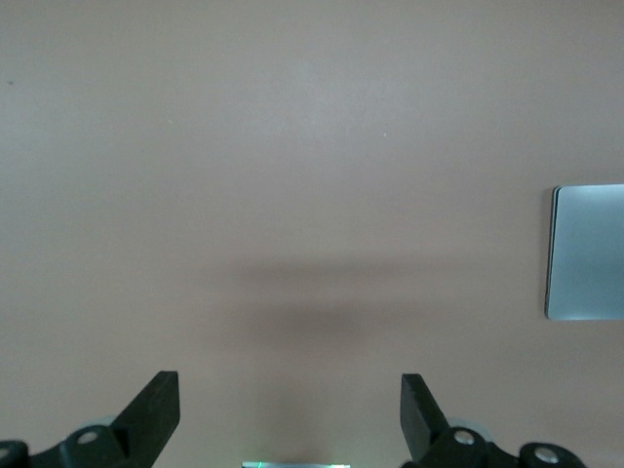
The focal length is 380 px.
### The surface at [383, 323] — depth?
~24 inches

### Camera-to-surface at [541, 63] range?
~21 inches

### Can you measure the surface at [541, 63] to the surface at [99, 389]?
~35 inches

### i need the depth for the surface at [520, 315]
~23 inches

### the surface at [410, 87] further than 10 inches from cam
yep

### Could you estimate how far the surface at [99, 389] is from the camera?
~26 inches

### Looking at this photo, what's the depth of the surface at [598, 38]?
~21 inches

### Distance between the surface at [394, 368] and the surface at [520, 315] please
~9 inches

